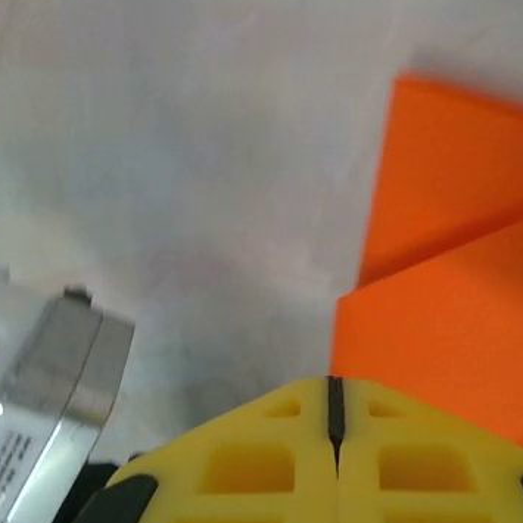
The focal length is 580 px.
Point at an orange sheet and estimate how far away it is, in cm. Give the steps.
Pixel: (475, 162)
Endpoints: (457, 88), (513, 221)
Apparent span = √((513 − 457)² + (221 − 88)²) = 144 px
True span ≈ 3.1 cm
Depth = focal length × true span ÷ apparent span = 580 × 3.1 ÷ 144 = 12.5 cm
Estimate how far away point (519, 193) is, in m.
0.121
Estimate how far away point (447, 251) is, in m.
0.135
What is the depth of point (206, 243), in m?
0.211
